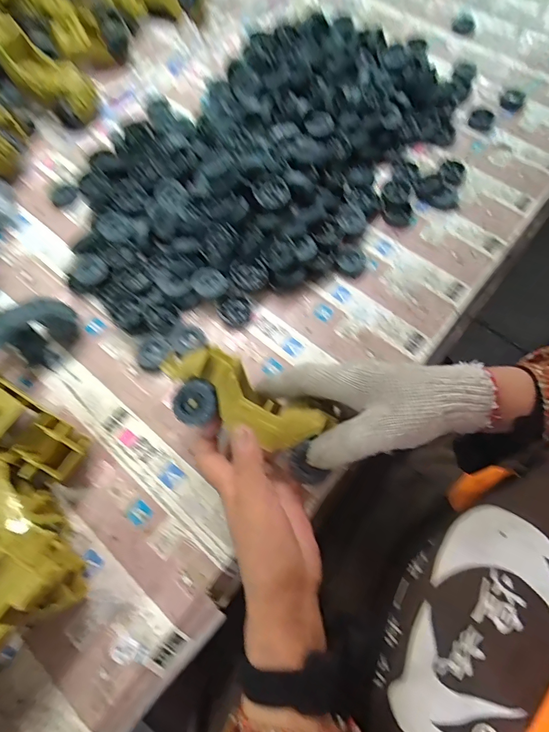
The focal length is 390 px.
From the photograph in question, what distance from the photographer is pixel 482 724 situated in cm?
20.8

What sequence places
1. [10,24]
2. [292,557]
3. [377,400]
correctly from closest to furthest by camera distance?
[292,557] < [377,400] < [10,24]

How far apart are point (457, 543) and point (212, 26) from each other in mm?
861

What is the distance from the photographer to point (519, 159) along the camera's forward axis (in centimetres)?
55.7

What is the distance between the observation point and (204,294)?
449mm

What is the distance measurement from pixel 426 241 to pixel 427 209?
0.050 metres

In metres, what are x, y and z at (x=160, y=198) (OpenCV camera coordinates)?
(-0.144, -0.212, 0.495)

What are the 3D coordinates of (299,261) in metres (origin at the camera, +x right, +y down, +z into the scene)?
(0.029, -0.123, 0.459)

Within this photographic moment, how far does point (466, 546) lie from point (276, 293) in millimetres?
323

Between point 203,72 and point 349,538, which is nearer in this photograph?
point 349,538

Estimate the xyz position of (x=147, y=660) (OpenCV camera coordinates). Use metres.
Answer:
(-0.109, 0.254, 0.335)

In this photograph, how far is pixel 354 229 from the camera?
49.4cm

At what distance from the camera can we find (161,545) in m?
0.366

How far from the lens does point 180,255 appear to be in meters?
0.462

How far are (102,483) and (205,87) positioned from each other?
60.9 centimetres

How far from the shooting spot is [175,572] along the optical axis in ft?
1.174

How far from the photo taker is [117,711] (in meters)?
0.326

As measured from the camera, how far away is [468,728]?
21.1 cm

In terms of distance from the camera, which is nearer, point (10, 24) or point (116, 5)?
point (10, 24)

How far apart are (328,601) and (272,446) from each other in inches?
8.17

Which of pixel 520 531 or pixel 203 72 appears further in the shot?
pixel 203 72

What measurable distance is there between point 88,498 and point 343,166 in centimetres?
50.1

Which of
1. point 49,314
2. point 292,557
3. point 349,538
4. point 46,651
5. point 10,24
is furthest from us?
point 10,24
